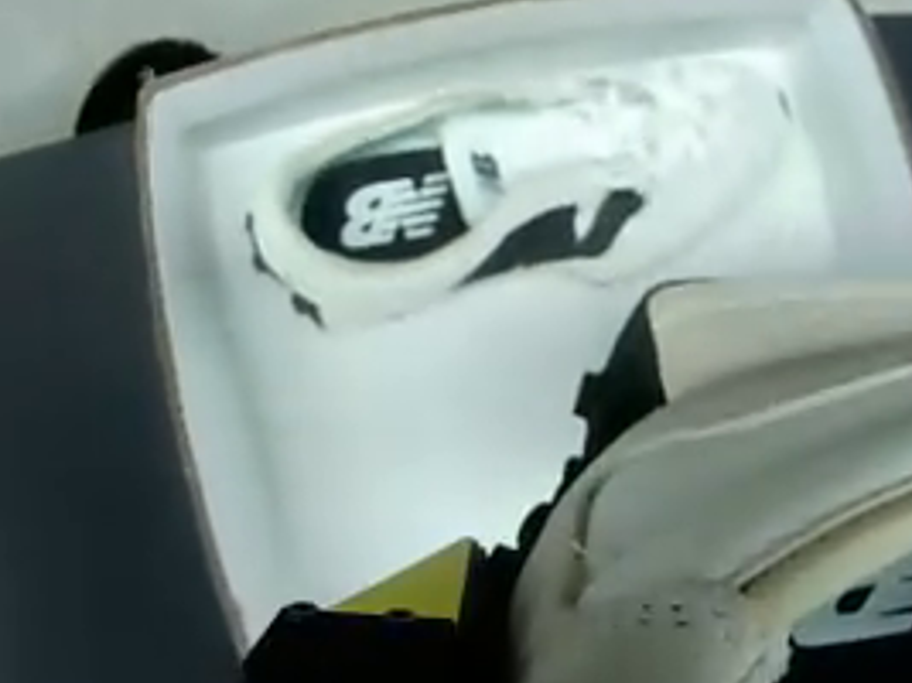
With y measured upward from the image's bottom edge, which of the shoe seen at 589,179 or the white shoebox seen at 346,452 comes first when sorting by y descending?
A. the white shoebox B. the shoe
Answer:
B. the shoe
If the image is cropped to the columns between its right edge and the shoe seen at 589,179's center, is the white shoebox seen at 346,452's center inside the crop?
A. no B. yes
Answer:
A. no
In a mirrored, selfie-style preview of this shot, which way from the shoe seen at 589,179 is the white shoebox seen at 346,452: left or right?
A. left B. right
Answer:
B. right
